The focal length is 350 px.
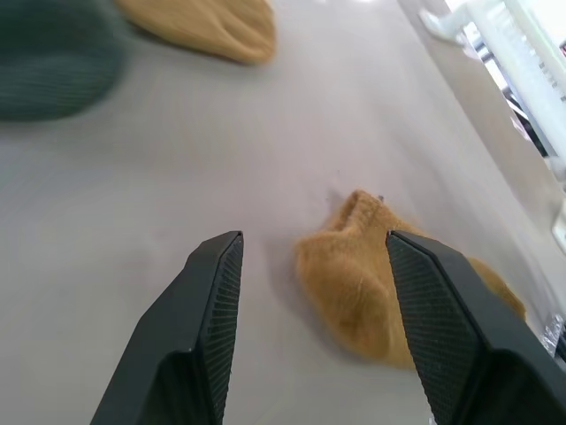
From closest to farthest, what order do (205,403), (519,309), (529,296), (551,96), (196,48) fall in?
(205,403) < (196,48) < (519,309) < (529,296) < (551,96)

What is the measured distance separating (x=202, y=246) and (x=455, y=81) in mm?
471

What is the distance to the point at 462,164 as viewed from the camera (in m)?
0.34

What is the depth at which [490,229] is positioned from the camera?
314 mm

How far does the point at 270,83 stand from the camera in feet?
0.67

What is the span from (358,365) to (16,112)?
0.518ft

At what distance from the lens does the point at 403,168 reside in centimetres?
26.2

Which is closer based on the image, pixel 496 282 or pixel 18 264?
pixel 18 264

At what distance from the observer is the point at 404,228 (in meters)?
0.21

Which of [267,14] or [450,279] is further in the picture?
[267,14]

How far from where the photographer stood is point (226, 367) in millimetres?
75

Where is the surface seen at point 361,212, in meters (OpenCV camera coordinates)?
(0.042, -0.001, 0.190)

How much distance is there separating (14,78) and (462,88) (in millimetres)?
493

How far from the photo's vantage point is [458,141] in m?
0.36

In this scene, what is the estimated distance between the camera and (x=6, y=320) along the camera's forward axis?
0.294 feet

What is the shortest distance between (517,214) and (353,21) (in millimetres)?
272

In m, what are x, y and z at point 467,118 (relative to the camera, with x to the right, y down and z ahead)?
(0.221, -0.116, 0.415)

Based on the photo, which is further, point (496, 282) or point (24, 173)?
point (496, 282)

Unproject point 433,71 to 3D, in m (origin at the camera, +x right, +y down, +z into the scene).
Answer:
(0.178, -0.170, 0.409)

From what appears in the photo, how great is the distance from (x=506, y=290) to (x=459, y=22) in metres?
0.43

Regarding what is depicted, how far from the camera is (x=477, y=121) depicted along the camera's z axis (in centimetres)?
43.1

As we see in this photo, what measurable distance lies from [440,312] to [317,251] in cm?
8.9

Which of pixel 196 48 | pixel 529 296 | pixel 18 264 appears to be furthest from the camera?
pixel 529 296
